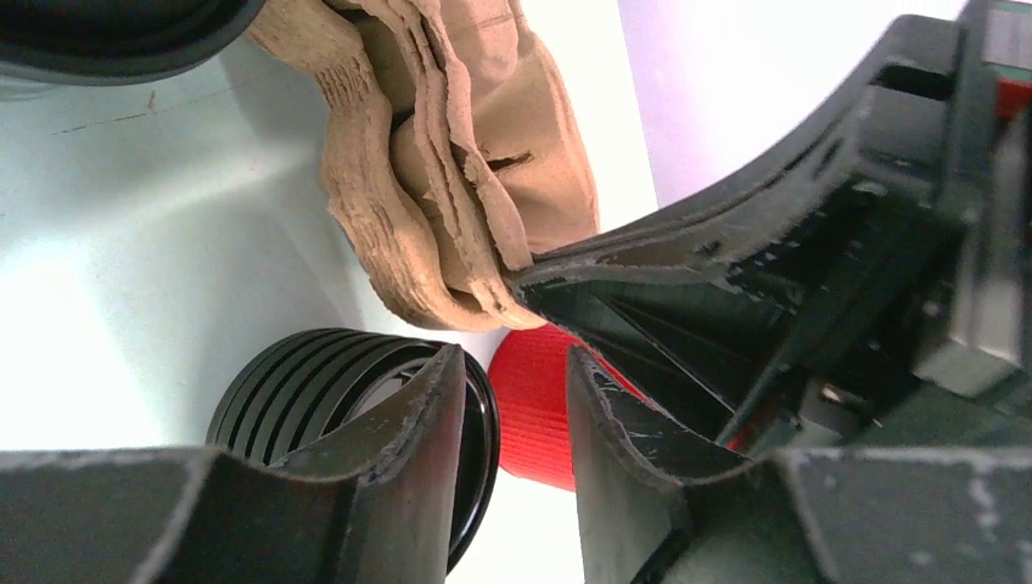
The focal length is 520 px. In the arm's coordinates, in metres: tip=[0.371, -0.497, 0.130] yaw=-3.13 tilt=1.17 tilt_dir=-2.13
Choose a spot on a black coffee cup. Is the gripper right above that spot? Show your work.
Black coffee cup: pixel (292, 383)
Where the gripper would land: (513, 356)
Offset right in the image ≈ -0.029 m
Offset up in the image ≈ -0.011 m
Image right, in the arm's axes = (cos(yaw), sin(yaw)) = (cos(-3.13), sin(-3.13)) = (-1.000, -0.012)
Image up, in the arm's axes = (-sin(yaw), cos(yaw)) = (0.012, -1.000)
Move = offset right * image right + offset up * image up = -0.029 * (-1.000, -0.012) + (-0.011) * (0.012, -1.000) = (0.029, 0.011) m
New position = tip + move = (0.371, -0.497) + (0.029, 0.011) = (0.400, -0.486) m
Length of the move = sqrt(0.029^2 + 0.011^2) = 0.031 m
Lined up (within 0.02 m)? 0.031 >= 0.02, so no
